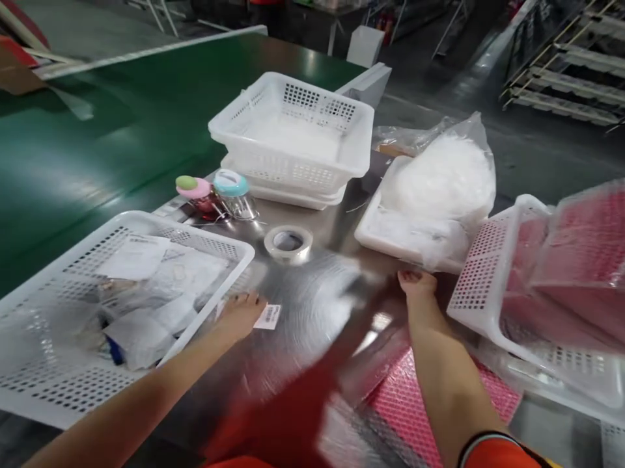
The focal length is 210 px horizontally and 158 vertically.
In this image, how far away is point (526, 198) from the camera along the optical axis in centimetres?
37.4

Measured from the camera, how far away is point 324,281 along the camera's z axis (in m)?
0.552

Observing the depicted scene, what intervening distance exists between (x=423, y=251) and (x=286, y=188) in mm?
378

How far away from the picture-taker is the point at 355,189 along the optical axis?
2.559ft

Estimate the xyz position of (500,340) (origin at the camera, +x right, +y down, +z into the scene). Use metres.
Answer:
(0.249, 0.188, 0.248)

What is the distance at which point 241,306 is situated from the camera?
429mm

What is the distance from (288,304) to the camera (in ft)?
1.709

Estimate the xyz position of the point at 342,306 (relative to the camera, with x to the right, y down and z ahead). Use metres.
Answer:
(0.076, 0.241, 0.509)

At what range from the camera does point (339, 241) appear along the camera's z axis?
741 millimetres

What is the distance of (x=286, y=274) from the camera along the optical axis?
0.570m

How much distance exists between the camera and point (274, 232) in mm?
560

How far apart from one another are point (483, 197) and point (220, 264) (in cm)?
67.6

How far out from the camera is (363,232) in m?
0.468

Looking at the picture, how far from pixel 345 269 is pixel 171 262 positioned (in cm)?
43.8

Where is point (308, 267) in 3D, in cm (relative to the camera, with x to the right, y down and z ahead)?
(-1.0, 12.3, 57.8)
